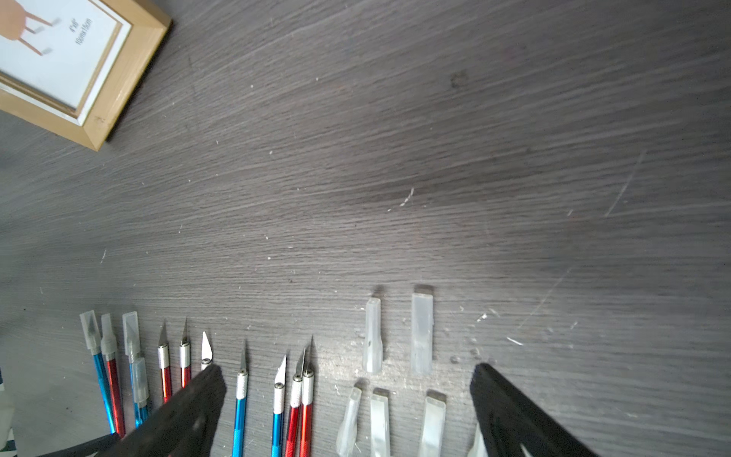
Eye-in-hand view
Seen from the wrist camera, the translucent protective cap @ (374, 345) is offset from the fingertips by 0.011 meters right.
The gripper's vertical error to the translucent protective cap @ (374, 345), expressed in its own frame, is 0.040 meters down.
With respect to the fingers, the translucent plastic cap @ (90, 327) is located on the left.
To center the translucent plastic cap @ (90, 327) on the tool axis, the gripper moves 0.315 meters left and 0.144 meters down.
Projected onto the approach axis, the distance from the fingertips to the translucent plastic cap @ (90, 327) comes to 0.157 meters.
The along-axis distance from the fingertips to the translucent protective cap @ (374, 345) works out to 0.048 meters.
